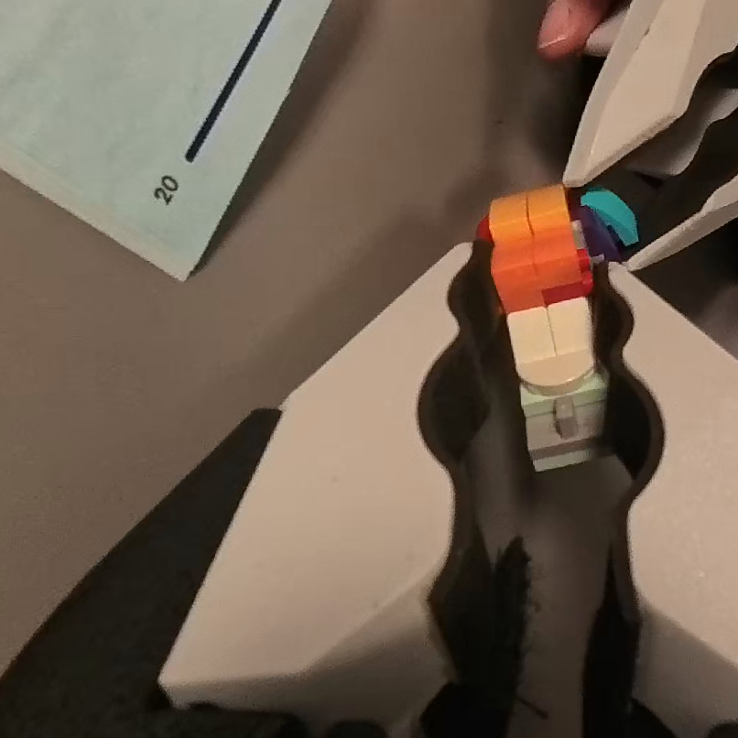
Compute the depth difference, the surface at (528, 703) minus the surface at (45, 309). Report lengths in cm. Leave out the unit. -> 5.6
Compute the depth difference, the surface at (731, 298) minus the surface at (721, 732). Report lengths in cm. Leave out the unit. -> 30.9
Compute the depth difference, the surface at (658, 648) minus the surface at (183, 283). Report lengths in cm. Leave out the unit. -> -5.1
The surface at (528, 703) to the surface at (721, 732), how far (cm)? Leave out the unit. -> 11.0
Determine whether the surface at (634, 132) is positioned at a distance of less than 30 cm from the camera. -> Yes.
